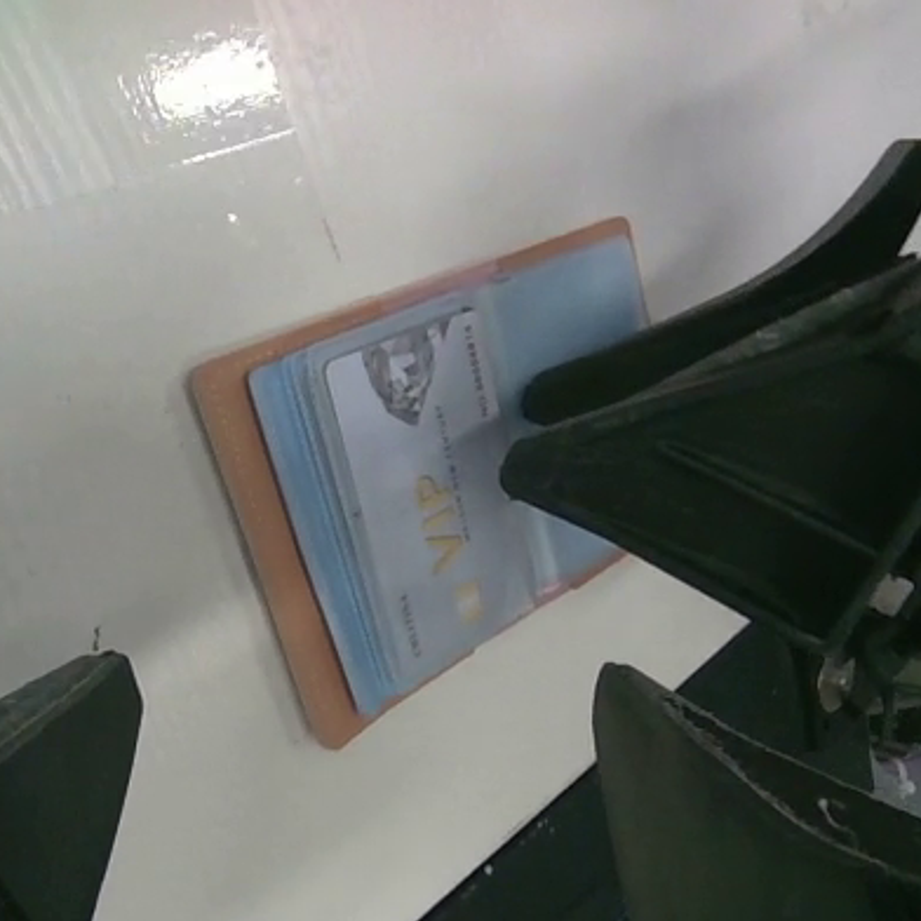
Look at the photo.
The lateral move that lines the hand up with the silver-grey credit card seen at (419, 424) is 0.012 m to the right.
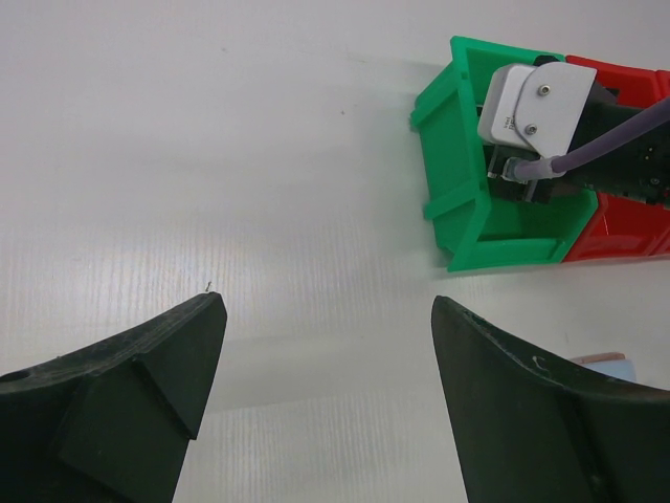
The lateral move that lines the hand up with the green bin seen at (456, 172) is 0.095 m to the right.
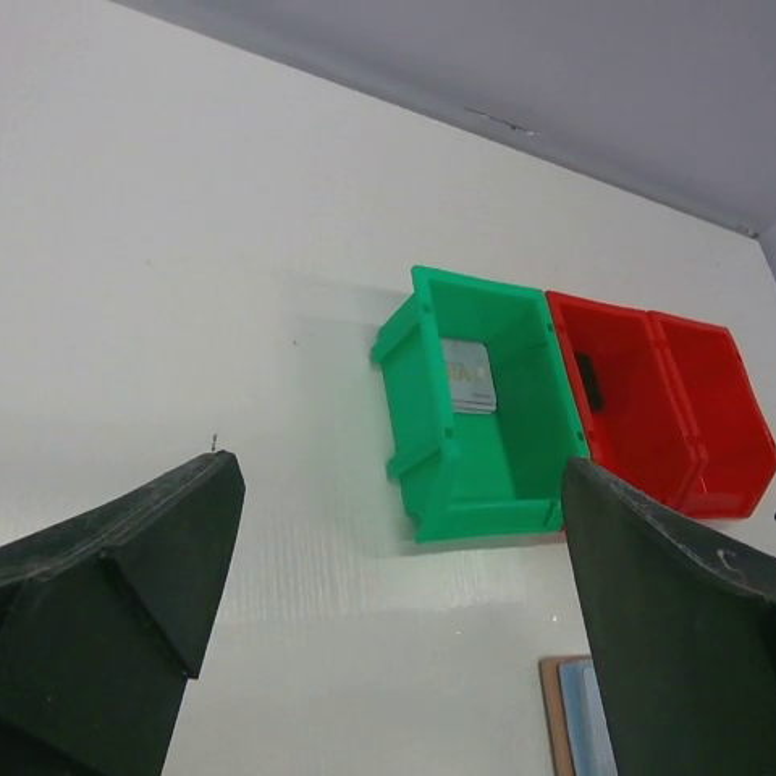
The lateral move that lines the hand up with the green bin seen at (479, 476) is 0.050 m to the right.
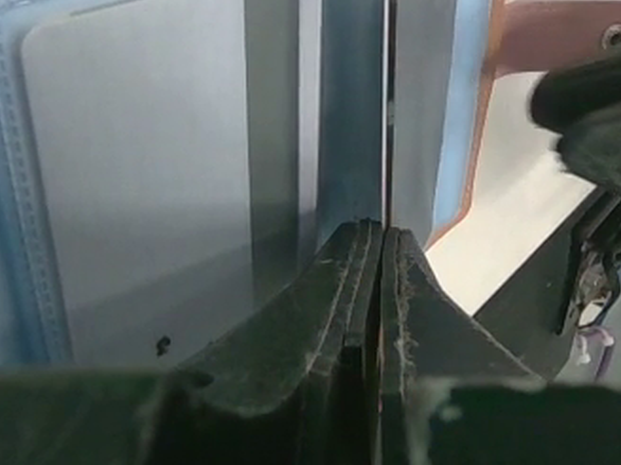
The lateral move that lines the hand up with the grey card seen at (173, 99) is 0.029 m to the left.
